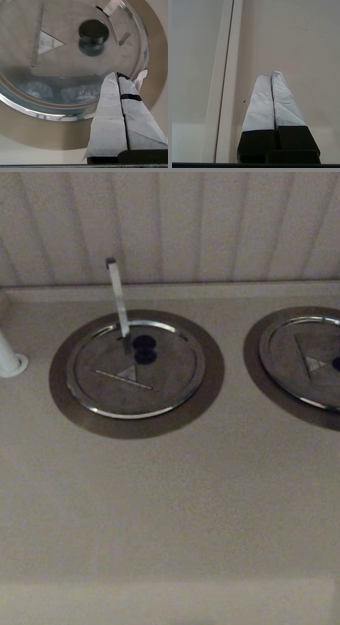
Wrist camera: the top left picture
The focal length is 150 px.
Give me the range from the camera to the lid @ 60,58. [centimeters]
It's roughly 21.9 cm from the lens.
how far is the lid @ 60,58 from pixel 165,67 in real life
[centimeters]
Just about 15.7 cm.
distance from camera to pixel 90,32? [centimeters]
Estimated at 20.7 cm.
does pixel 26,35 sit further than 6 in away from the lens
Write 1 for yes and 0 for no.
1
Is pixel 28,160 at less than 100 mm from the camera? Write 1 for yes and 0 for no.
0
